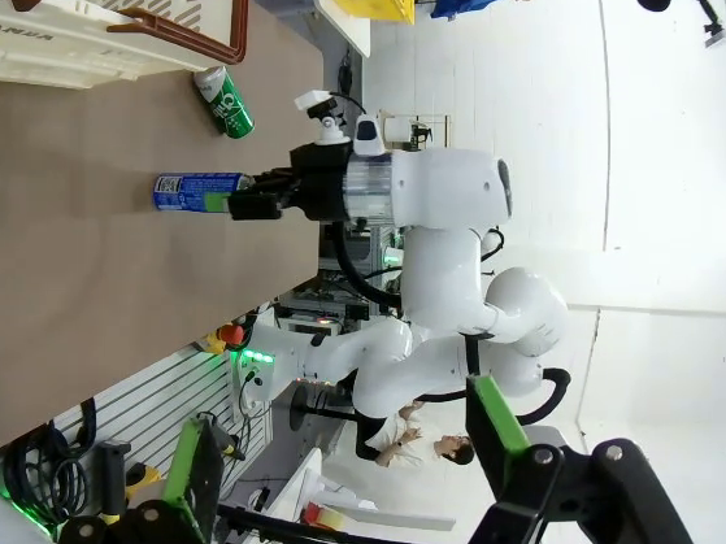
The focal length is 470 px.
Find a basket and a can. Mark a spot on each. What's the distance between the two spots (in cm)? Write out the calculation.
Basket: at (390, 3), depth ≈ 117.9 cm
Can: at (234, 122), depth ≈ 71.4 cm
Gap across the image ≈ 60.7 cm
Depth gap = 117.9 - 71.4 = 46.5 cm
Distance = √(gap across the image² + depth gap²) = √(60.7² + 46.5²) = 76.5 cm
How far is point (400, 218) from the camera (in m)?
0.499
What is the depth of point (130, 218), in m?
0.561
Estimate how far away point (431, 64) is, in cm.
407.1
